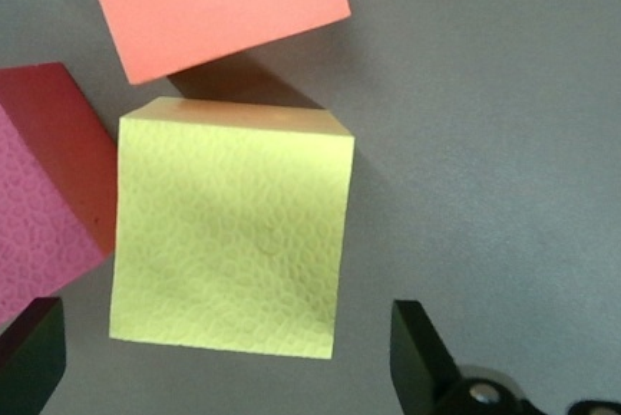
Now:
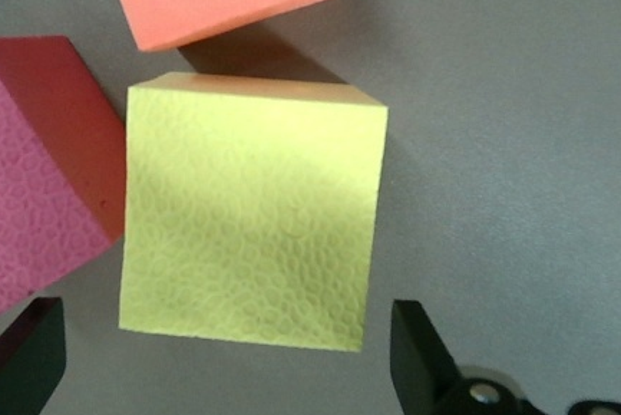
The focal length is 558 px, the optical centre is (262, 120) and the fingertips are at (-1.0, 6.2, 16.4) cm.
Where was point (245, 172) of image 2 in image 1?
[225, 195]
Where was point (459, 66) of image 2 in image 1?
[427, 93]
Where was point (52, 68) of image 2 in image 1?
[49, 94]
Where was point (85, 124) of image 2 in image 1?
[80, 146]
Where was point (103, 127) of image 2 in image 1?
[97, 149]
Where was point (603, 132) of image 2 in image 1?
[560, 155]
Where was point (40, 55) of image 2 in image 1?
[39, 83]
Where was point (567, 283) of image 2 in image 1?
[529, 295]
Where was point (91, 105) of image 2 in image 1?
[85, 129]
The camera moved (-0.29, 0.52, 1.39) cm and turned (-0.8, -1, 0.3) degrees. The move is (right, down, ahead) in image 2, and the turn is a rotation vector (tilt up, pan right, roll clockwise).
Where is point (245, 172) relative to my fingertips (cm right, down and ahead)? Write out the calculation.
Same point in image 1: (225, 195)
Lens distortion: small
Corrected for the turn = (225, 195) rotated by (0.8, 1, -0.3) degrees = (235, 187)
Disparity in y = 187 - 172 = 15 px
Pixels from centre = 187 - 120 = 67 px
Depth = (focal length · move down - pixels from centre · move ahead) / disparity = (558 · 0.52 - 67 · 1.39) / 15 = (290.16 - 93.13) / 15 = 197.03 / 15 = 13.1 cm
Right of the camera = (x - centre x) · depth / focal length = (245 - 262) · 13.1 / 558 = -0.4 cm
Down from the camera = (y - centre y) · depth / focal length = (172 - 120) · 13.1 / 558 = 1.2 cm
From the fingertips = (right, down, depth) - fingertips = (-0.4, 1.2, 13.1) - (-1.0, 6.2, 16.4) = (0.6, -5.0, -3.3) cm
Between the fingers? no
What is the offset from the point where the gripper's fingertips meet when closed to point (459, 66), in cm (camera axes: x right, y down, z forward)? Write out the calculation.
Same point in image 1: (427, 93)
Lens distortion: small
Corrected for the turn = (427, 93) rotated by (0.8, 1, -0.3) degrees = (438, 84)
Disparity in x = 438 - 459 = -21 px
Pixels from centre = 438 - 262 = 176 px
Depth = (focal length · move right - pixels from centre · move ahead) / disparity = (558 · (-0.29) - 176 · 1.39) / (-21) = (-161.82 - 244.64) / (-21) = -406.46 / (-21) = 19.4 cm
Right of the camera = (x - centre x) · depth / focal length = (459 - 262) · 19.4 / 558 = 6.8 cm
Down from the camera = (y - centre y) · depth / focal length = (66 - 120) · 19.4 / 558 = -1.9 cm
From the fingertips = (right, down, depth) - fingertips = (6.8, -1.9, 19.4) - (-1.0, 6.2, 16.4) = (7.8, -8.1, 3.0) cm
Between the fingers? no
